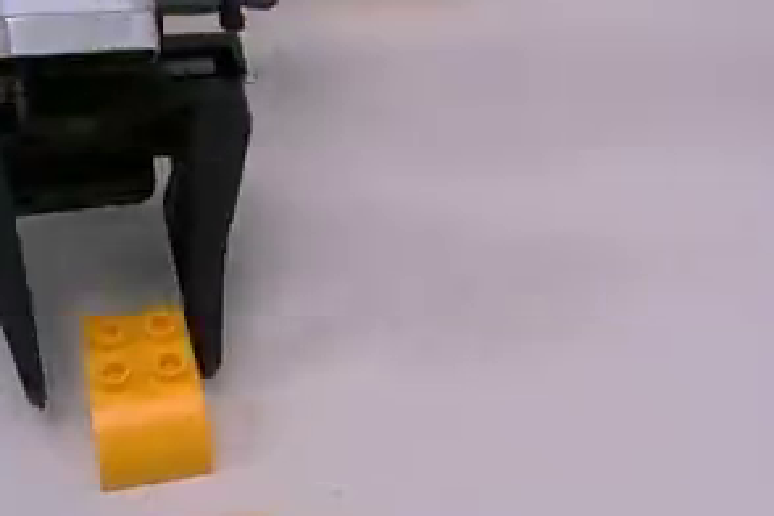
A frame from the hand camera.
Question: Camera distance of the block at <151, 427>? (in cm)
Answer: It's roughly 28.8 centimeters from the lens.

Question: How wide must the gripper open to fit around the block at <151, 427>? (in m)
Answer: roughly 0.031 meters

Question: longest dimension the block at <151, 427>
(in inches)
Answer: Roughly 2.0 inches at its longest.

